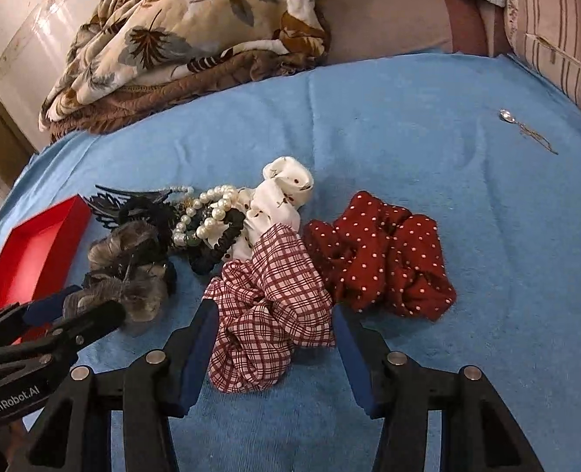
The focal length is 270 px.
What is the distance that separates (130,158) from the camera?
35.1 centimetres

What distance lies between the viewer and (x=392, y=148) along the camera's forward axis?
0.744ft

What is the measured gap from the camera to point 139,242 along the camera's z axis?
0.177m

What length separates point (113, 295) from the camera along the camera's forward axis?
0.144 m

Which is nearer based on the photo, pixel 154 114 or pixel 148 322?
pixel 148 322

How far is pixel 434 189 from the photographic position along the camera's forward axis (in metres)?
0.189

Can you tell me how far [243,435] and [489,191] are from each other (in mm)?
245

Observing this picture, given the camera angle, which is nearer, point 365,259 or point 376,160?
point 365,259

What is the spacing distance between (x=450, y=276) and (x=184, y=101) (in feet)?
1.654

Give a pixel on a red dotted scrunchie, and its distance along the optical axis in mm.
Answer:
(384, 257), 134 mm

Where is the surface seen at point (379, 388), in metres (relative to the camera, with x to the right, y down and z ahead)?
(0.025, 0.042, 0.063)

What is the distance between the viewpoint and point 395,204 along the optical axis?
19.1 cm

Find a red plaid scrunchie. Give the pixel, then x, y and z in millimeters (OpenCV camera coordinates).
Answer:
(275, 283), at (-7, 23, 129)

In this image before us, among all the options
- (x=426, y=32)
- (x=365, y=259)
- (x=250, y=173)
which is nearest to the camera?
(x=365, y=259)

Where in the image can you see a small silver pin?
[528,130]

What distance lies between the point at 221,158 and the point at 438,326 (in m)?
0.257

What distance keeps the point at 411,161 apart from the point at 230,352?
203 mm

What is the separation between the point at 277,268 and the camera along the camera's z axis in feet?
0.427

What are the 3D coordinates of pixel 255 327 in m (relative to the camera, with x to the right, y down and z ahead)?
(-0.017, 0.045, 0.126)

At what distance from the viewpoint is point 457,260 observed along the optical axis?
0.151m
